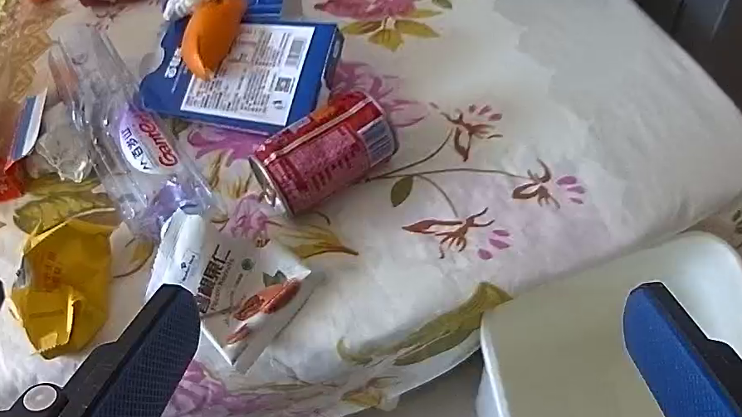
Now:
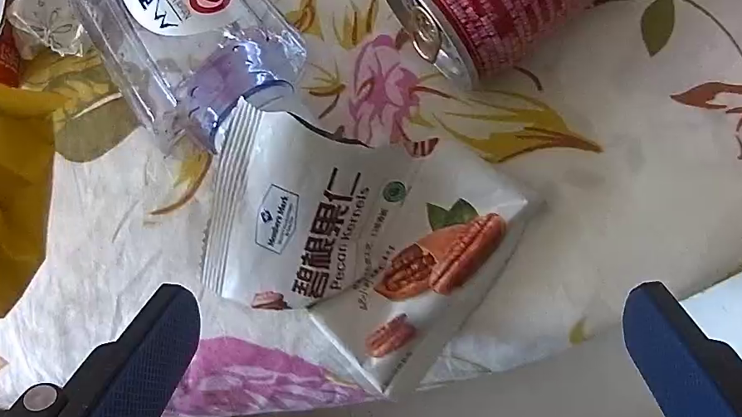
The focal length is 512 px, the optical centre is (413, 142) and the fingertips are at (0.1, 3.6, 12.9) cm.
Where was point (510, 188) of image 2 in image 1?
[304, 267]
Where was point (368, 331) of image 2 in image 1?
[227, 334]
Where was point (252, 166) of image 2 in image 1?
[179, 239]
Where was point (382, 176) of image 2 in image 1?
[241, 254]
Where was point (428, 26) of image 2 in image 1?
[269, 187]
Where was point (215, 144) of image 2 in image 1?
[160, 234]
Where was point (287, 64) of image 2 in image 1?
[201, 201]
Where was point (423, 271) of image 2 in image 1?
[258, 305]
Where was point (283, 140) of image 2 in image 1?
[195, 225]
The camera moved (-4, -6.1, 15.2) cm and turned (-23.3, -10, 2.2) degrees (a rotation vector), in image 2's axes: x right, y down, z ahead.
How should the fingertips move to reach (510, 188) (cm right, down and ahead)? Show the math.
Same point in image 1: (304, 267)
Lens distortion: too large to triangulate
Depth ≈ 14.9 cm
Right of the camera = (x - centre x) * depth / focal length = (510 - 413) * 14.9 / 512 = 2.8 cm
Down from the camera = (y - centre y) * depth / focal length = (188 - 142) * 14.9 / 512 = 1.3 cm
From the fingertips = (right, down, depth) - fingertips = (2.8, 1.3, 14.9) - (0.1, 3.6, 12.9) = (2.7, -2.3, 2.0) cm
Is that point where the fingertips would close? no
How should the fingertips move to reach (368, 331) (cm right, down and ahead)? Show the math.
Same point in image 1: (227, 334)
Lens distortion: too large to triangulate
Depth ≈ 14.8 cm
Right of the camera ≈ -1.4 cm
Down from the camera ≈ 5.8 cm
From the fingertips = (right, down, depth) - fingertips = (-1.4, 5.8, 14.8) - (0.1, 3.6, 12.9) = (-1.5, 2.2, 1.9) cm
Is that point where the fingertips would close? no
